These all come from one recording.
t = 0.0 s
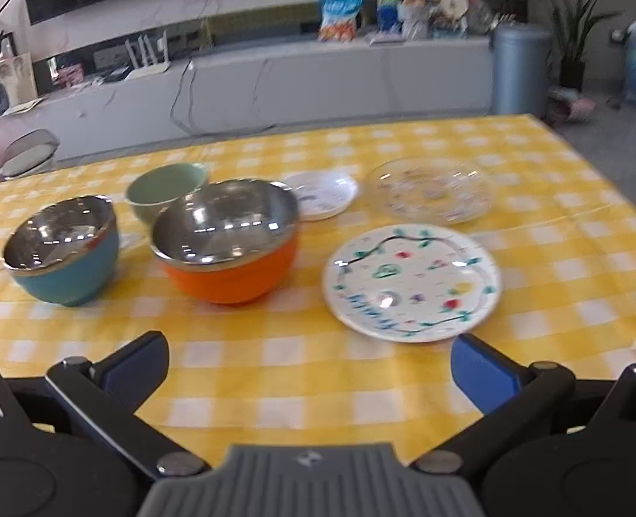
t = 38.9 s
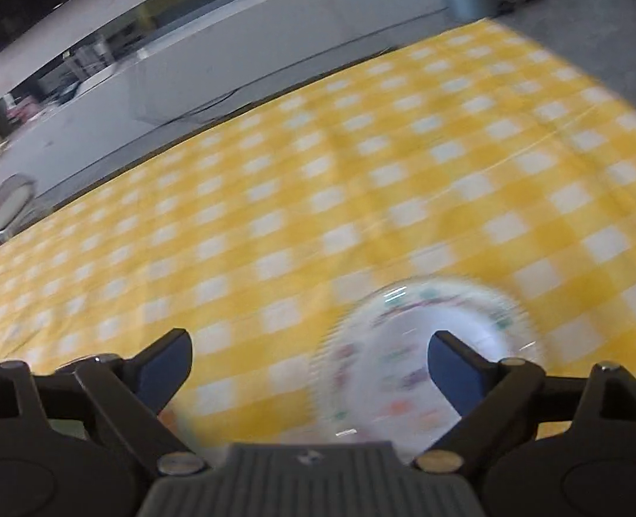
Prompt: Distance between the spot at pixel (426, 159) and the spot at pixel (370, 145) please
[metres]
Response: About 0.07 m

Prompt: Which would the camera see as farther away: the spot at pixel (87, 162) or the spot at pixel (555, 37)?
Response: The spot at pixel (87, 162)

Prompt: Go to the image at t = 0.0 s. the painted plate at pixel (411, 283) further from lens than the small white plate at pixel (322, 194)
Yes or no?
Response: No

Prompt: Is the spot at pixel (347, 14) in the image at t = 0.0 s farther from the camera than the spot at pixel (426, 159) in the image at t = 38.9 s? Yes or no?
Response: Yes

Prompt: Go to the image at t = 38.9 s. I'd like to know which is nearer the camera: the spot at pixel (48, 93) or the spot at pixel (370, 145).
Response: The spot at pixel (370, 145)

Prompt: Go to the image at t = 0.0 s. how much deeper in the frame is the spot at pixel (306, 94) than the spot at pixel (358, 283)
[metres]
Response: About 1.35 m

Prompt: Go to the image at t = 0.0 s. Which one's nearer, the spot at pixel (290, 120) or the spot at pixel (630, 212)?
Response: The spot at pixel (630, 212)

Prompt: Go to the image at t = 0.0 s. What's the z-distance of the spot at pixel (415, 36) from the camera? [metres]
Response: About 1.66 m

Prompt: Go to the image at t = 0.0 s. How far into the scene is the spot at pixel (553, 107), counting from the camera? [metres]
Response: About 1.57 m

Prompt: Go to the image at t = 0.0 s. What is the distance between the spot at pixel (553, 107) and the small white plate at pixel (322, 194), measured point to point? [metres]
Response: About 1.56 m

